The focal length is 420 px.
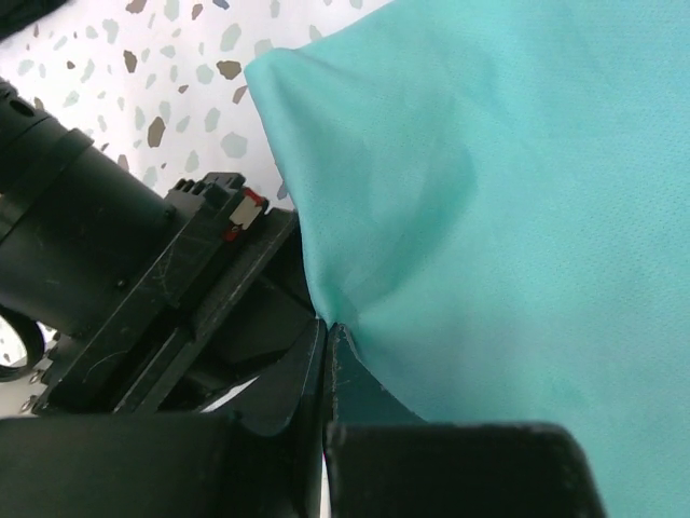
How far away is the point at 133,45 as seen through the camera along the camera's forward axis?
299mm

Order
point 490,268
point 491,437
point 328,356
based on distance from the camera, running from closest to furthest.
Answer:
point 491,437, point 328,356, point 490,268

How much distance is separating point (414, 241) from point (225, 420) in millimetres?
141

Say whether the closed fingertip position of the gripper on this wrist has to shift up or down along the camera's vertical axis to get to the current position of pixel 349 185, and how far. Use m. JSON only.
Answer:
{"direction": "up", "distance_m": 0.054}

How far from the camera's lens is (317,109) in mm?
170

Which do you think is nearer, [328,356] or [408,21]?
[328,356]

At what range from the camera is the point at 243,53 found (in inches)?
10.20

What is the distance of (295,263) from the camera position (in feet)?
0.521

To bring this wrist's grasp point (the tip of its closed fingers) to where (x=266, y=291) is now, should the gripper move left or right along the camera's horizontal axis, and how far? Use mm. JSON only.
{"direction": "left", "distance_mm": 22}

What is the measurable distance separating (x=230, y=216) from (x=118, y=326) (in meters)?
0.045

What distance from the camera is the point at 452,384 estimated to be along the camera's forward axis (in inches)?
6.47

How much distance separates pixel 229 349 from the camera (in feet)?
0.489

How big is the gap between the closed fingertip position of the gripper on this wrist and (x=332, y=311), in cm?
1.2

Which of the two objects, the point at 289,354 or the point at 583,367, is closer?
the point at 289,354

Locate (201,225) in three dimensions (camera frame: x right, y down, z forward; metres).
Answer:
(-0.046, -0.011, 0.127)

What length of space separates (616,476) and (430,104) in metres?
0.153

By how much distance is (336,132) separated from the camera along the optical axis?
169 mm

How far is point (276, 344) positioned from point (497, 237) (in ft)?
0.312

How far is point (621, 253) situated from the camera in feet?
0.480

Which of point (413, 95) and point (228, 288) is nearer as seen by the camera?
point (228, 288)

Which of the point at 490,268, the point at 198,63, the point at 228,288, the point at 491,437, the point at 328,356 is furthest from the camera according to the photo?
the point at 198,63

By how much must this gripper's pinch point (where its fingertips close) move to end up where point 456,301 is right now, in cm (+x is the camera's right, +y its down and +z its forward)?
(5.0, -0.9, 1.8)

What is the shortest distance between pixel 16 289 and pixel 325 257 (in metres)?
0.093

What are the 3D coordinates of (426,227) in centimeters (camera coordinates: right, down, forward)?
(3.0, -1.4, 17.0)

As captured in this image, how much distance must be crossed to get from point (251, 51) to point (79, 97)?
163 millimetres

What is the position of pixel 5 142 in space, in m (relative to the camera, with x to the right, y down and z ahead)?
(-0.092, -0.032, 0.111)

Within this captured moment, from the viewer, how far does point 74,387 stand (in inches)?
4.52
